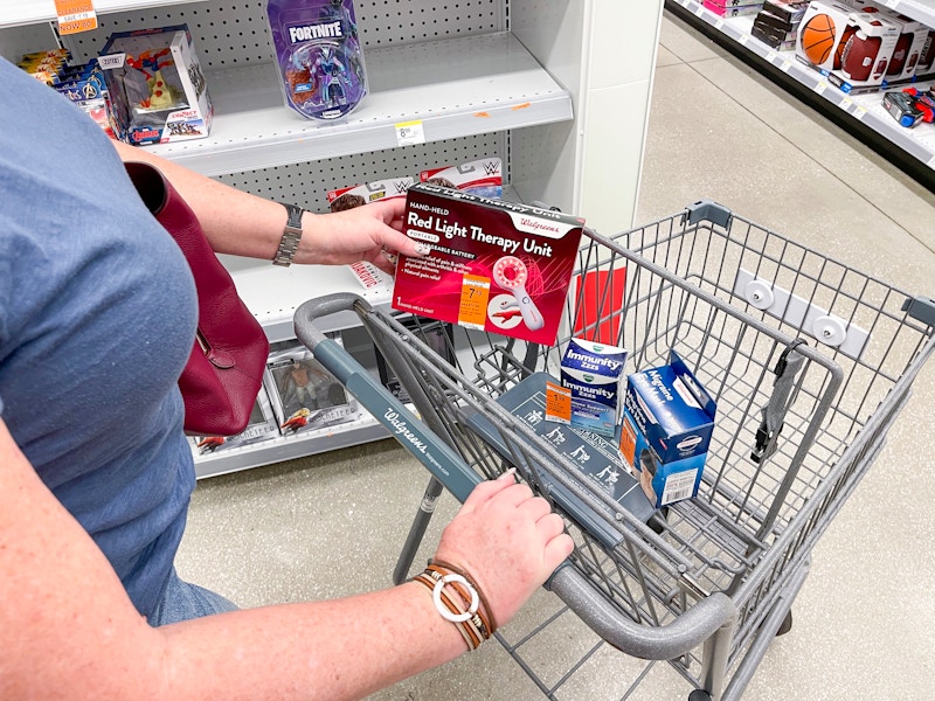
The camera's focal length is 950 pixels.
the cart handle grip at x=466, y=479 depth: 82.6 cm
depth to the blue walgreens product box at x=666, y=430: 88.8 cm
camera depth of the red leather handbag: 101.0 cm
